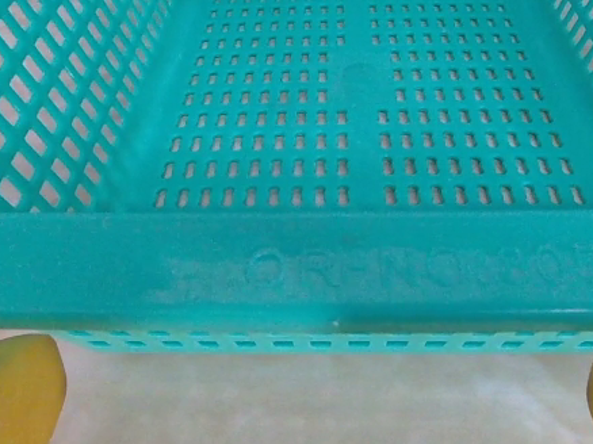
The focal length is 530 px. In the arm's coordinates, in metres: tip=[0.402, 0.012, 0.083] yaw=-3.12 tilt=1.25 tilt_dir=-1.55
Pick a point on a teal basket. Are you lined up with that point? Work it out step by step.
Teal basket: at (237, 96)
Where the gripper would land, going straight down: (324, 366)
Error right in the picture ≈ -0.041 m
Error up in the picture ≈ 0.160 m
Picture right, in the arm's axes = (cos(yaw), sin(yaw)) = (cos(-3.12), sin(-3.12)) = (-1.000, -0.022)
Picture up, in the arm's axes = (-sin(yaw), cos(yaw)) = (0.022, -1.000)
Move = error right × picture right + error up × picture up = -0.041 × (-1.000, -0.022) + 0.160 × (0.022, -1.000) = (0.045, -0.159) m
Goal = tip + move = (0.402, 0.012) + (0.045, -0.159) = (0.447, -0.147) m
Length of the move = √(0.045² + (-0.159)²) = 0.165 m
Lined up (within 0.02 m)? 0.165 ≥ 0.02, so no
